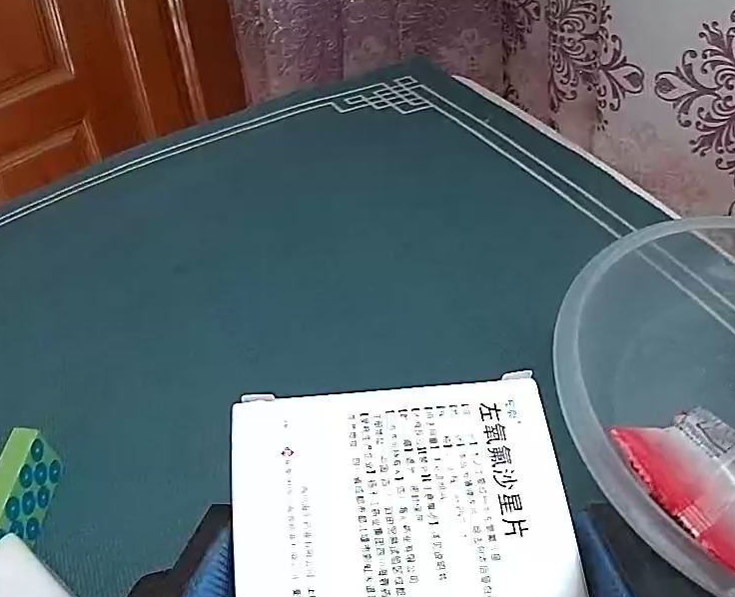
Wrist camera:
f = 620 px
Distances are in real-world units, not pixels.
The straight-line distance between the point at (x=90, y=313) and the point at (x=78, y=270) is 54 millimeters.
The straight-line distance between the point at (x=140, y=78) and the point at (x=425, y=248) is 647 millimeters.
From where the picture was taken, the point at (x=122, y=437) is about 267 millimeters away.
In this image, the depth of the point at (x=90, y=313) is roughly 339 millimeters.
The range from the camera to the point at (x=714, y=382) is 250 millimeters.
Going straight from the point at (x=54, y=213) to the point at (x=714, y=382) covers 461 millimeters.
